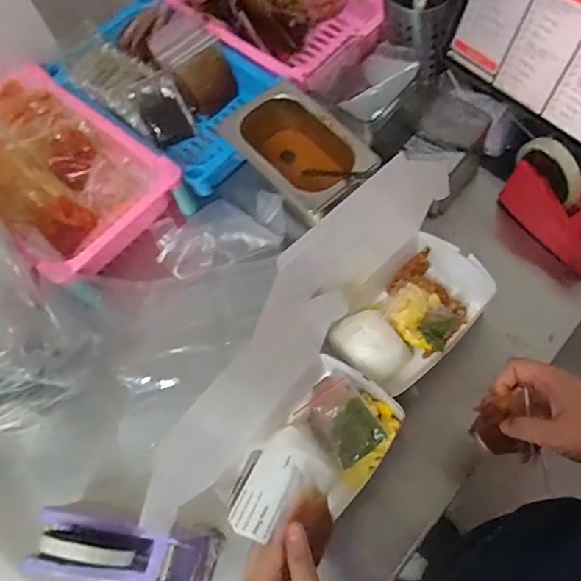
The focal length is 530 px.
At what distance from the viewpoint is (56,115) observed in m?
0.789

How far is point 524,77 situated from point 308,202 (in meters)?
0.322

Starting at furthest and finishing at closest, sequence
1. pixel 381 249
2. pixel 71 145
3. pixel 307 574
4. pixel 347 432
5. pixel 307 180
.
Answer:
1. pixel 71 145
2. pixel 307 180
3. pixel 381 249
4. pixel 347 432
5. pixel 307 574

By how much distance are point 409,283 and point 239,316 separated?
0.213 meters

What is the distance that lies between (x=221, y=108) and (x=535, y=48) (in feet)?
1.400

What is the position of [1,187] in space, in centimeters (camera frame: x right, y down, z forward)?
(-33.9, -11.5, 73.0)

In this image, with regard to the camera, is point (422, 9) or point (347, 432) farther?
point (422, 9)

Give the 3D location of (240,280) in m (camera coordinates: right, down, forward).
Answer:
(-0.056, -0.008, 0.681)

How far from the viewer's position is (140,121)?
2.612ft

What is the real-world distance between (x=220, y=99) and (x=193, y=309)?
1.048 feet

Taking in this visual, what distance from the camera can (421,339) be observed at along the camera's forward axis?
56.4cm

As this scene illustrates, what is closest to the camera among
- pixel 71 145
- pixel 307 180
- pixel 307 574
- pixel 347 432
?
pixel 307 574

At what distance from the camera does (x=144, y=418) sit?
627 millimetres

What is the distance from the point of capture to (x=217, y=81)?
2.642 ft

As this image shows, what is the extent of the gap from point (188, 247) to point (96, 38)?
35.7 cm

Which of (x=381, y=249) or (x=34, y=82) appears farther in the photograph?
(x=34, y=82)

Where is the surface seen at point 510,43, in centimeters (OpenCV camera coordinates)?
(27.4, -30.1, 65.3)

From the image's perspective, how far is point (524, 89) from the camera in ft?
2.156

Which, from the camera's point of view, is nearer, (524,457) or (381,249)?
(524,457)

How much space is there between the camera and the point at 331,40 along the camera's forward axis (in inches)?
32.71

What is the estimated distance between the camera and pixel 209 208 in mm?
743

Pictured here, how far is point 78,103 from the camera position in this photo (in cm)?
78.7

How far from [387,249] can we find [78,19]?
68.8 cm
